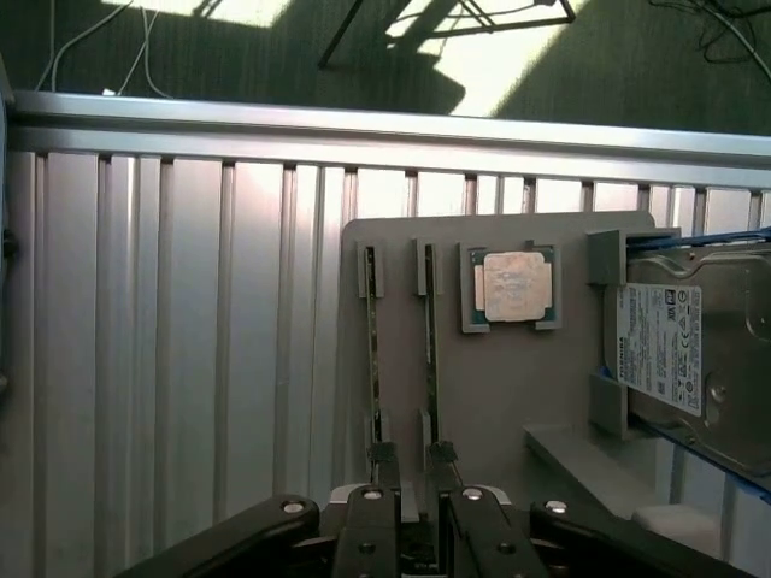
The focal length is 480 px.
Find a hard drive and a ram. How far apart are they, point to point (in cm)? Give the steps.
Hard drive: pixel (681, 349), depth ~ 23.3 cm
Ram: pixel (430, 349), depth ~ 29.6 cm
Gap across the image ~ 11.8 cm
Depth gap = 29.6 - 23.3 = 6.3 cm
Distance = sqrt(gap across the image**2 + depth gap**2) = sqrt(11.8**2 + 6.3**2) = 13.4 cm
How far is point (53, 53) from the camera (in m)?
1.10
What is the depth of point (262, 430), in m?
0.32
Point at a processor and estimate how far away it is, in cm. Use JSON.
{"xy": [512, 288], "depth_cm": 29.8}
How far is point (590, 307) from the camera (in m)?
0.32
